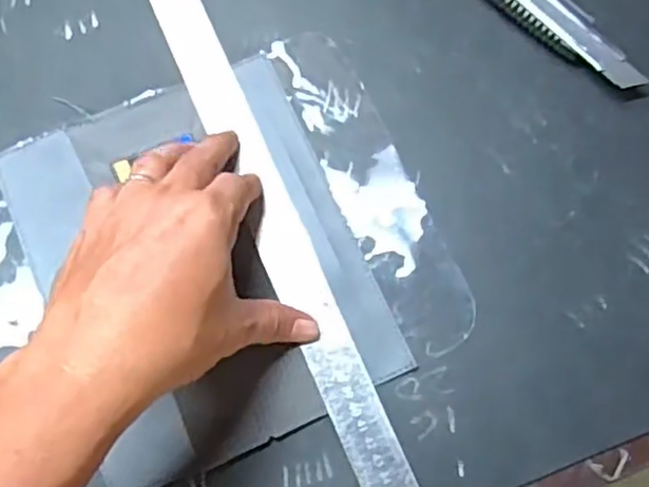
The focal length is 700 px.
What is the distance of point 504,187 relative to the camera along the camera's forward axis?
0.417 meters

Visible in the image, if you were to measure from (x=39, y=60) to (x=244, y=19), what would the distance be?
0.129 meters

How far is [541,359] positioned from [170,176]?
0.731ft

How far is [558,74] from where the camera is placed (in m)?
0.438

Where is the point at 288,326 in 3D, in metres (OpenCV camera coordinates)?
(-0.019, 0.045, 0.383)

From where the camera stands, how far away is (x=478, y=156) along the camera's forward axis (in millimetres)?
425

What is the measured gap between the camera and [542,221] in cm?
40.8

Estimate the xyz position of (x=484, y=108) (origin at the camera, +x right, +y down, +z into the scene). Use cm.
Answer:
(10.1, -8.5, 43.6)

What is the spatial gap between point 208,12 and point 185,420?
0.257 m

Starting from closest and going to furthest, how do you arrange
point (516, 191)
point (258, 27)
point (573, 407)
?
point (573, 407), point (516, 191), point (258, 27)

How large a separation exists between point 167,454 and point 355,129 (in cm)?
21.8

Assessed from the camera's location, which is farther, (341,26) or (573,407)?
(341,26)

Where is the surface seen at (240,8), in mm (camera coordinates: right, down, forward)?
(-53, -151, 470)

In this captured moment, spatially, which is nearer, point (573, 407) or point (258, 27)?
point (573, 407)

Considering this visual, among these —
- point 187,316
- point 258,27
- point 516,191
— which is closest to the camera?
point 187,316

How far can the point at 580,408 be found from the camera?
0.375 meters

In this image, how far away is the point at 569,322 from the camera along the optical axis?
0.387m

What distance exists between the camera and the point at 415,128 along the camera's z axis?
0.437 meters

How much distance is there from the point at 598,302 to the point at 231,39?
280mm

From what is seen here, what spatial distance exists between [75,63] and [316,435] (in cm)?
27.6

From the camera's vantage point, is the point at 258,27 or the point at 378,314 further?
the point at 258,27

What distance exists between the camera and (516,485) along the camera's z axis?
365 mm

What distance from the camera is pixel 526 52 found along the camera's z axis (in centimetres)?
44.6
